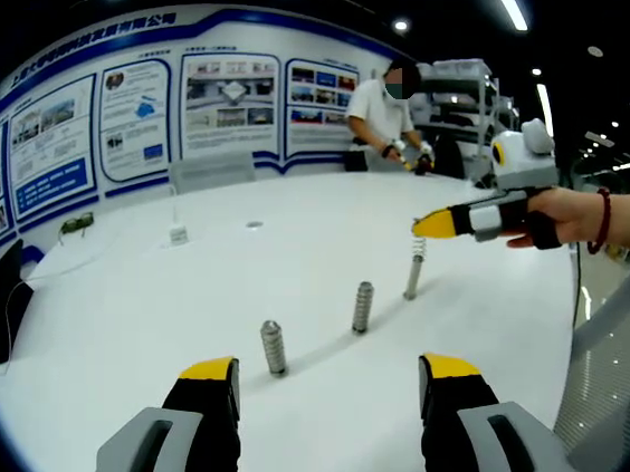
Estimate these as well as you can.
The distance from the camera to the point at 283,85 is 2.01 m.
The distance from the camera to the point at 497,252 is 0.39 m.
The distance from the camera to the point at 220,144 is 1.93 m.
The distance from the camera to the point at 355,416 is 0.14 m.
